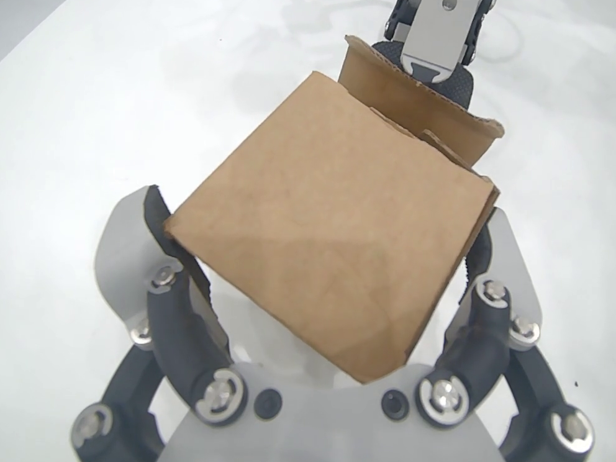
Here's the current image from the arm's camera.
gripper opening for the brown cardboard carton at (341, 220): 8.1 cm.
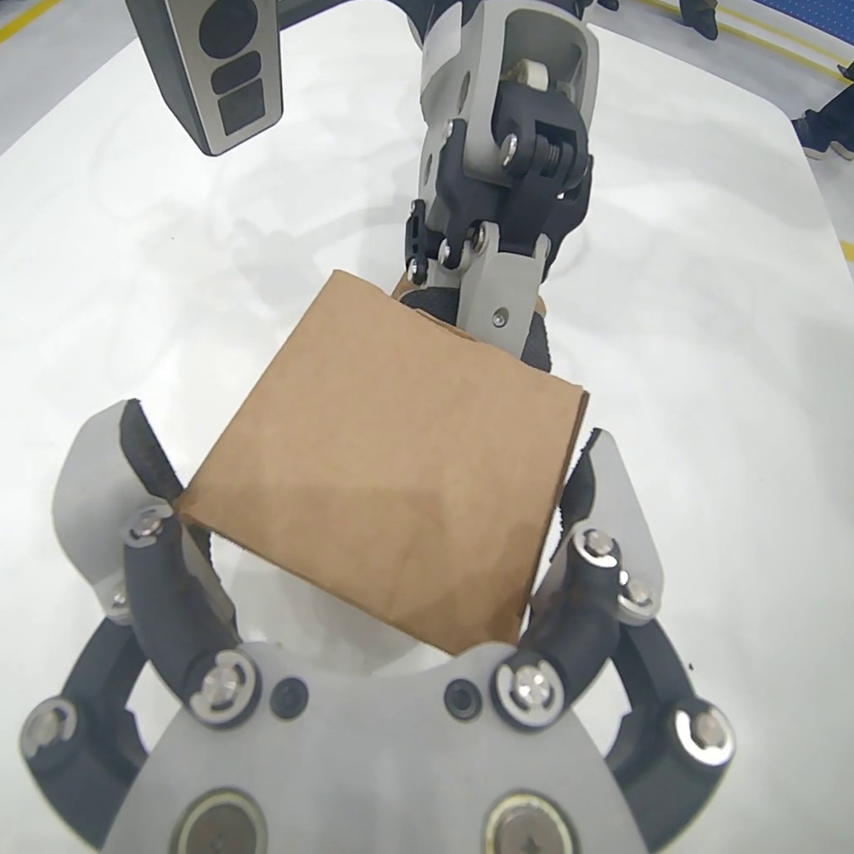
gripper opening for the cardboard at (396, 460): 8.1 cm.
